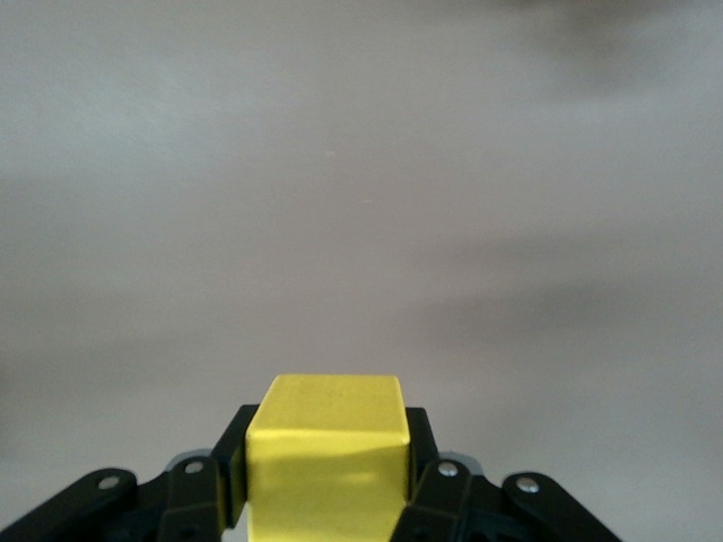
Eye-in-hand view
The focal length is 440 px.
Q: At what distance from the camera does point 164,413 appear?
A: About 57.9 cm.
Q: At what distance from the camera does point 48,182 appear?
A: About 49.6 cm.
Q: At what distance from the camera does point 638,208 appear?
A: About 53.0 cm.
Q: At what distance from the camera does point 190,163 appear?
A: About 49.7 cm.
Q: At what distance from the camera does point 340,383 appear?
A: About 16.8 cm.
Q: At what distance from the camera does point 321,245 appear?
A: About 52.8 cm.
